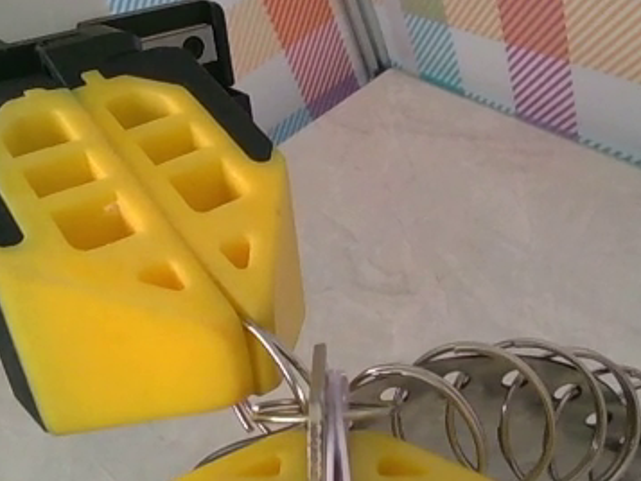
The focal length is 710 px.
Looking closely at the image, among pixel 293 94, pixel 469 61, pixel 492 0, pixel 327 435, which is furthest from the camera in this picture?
pixel 293 94

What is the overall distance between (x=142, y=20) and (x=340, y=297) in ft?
1.708

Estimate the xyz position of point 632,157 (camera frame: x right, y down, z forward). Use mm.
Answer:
(306, -82, 685)

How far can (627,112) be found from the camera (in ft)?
2.147

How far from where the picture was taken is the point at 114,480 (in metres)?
0.605

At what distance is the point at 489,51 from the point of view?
77.0 centimetres

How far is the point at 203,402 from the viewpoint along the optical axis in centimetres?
9.9

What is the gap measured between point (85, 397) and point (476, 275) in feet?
1.827

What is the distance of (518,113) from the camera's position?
79.6cm

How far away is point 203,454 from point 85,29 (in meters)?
0.496

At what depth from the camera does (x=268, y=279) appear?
3.97 inches

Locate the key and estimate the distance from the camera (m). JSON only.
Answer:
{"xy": [329, 435], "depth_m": 0.078}

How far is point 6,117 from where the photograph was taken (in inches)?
4.65

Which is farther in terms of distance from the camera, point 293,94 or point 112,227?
point 293,94

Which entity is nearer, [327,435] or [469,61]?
[327,435]

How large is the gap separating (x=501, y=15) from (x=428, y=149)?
0.162m

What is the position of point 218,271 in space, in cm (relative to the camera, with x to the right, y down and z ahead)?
(-1.4, 0.4, 10.0)

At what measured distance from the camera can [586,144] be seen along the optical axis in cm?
72.8
